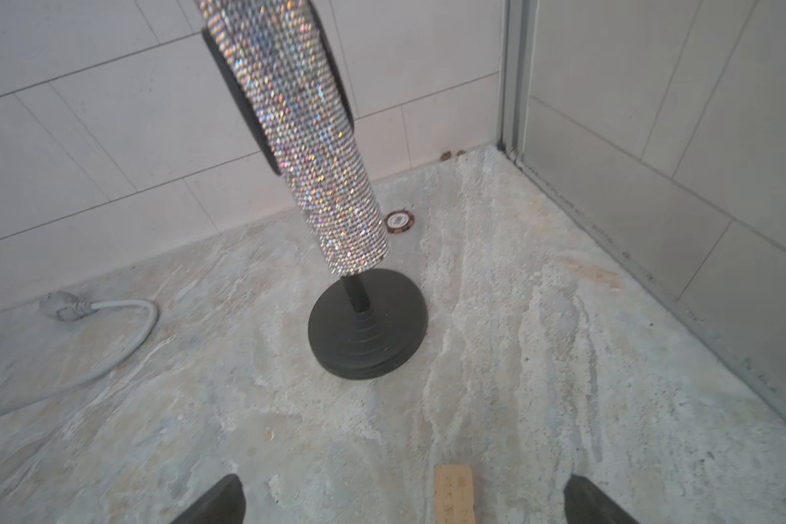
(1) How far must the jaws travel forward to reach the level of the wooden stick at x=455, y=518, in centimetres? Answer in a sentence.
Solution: For the fingertips to be even with the wooden stick at x=455, y=518, the arm must advance 5.7 centimetres.
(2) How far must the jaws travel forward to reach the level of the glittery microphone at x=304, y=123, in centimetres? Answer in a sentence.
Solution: For the fingertips to be even with the glittery microphone at x=304, y=123, the arm must advance 8.5 centimetres.
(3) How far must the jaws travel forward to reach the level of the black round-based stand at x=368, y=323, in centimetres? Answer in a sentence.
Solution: For the fingertips to be even with the black round-based stand at x=368, y=323, the arm must advance 18.5 centimetres.
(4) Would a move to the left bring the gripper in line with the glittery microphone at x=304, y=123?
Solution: yes
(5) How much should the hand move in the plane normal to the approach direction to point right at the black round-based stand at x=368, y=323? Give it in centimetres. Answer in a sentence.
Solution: The sideways and vertical offset from the gripper's axis to the black round-based stand at x=368, y=323 is 3.4 centimetres left and 5.5 centimetres down.
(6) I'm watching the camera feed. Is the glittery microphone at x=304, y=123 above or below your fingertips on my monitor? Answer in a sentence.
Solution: The glittery microphone at x=304, y=123 appears above the fingertips in the camera image.
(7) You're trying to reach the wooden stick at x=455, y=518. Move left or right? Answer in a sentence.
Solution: In the photo, the wooden stick at x=455, y=518 is found to the right of the gripper.
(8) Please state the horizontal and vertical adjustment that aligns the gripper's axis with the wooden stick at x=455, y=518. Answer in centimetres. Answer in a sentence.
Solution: To line the gripper up with the wooden stick at x=455, y=518 in its own frame, it should move 2.9 centimetres right and 10.6 centimetres down.
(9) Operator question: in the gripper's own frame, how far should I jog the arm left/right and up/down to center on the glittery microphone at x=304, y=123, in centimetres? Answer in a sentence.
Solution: The alignment correction needed for the glittery microphone at x=304, y=123 in the gripper's frame is 4.2 centimetres left and 9.0 centimetres up.
